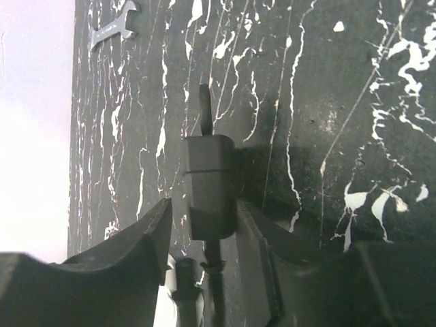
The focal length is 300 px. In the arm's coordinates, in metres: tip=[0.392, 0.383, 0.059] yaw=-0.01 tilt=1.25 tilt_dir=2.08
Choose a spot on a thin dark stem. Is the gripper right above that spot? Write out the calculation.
Thin dark stem: pixel (212, 262)
Where the gripper would land: (248, 199)
Gap right in the picture ≈ 0.009 m, after correcting for the viewing angle (in raw pixels, the point is left of the landing spot)
Gap up in the picture ≈ -0.029 m
Picture right, in the arm's axes = (cos(yaw), sin(yaw)) = (cos(-0.01), sin(-0.01)) = (1.000, -0.010)
Picture up, in the arm's axes = (-sin(yaw), cos(yaw)) = (0.010, 1.000)
Move = gap right * picture right + gap up * picture up = 0.009 * (1.000, -0.010) + (-0.029) * (0.010, 1.000) = (0.009, -0.029) m
Goal = tip + move = (0.392, 0.383) + (0.009, -0.029) = (0.401, 0.354) m
Length of the move = sqrt(0.009^2 + (-0.029)^2) = 0.030 m
Lined up (within 0.02 m)? 0.030 >= 0.02, so no
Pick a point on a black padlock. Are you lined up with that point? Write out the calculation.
Black padlock: pixel (210, 184)
Where the gripper would land: (248, 199)
Gap right in the picture ≈ 0.015 m, after correcting for the viewing angle (in raw pixels, the point is left of the landing spot)
Gap up in the picture ≈ 0.008 m
Picture right, in the arm's axes = (cos(yaw), sin(yaw)) = (cos(-0.01), sin(-0.01)) = (1.000, -0.010)
Picture up, in the arm's axes = (-sin(yaw), cos(yaw)) = (0.010, 1.000)
Move = gap right * picture right + gap up * picture up = 0.015 * (1.000, -0.010) + 0.008 * (0.010, 1.000) = (0.015, 0.008) m
Goal = tip + move = (0.392, 0.383) + (0.015, 0.008) = (0.407, 0.391) m
Length of the move = sqrt(0.015^2 + 0.008^2) = 0.017 m
Lined up (within 0.02 m)? 0.017 < 0.02, so yes
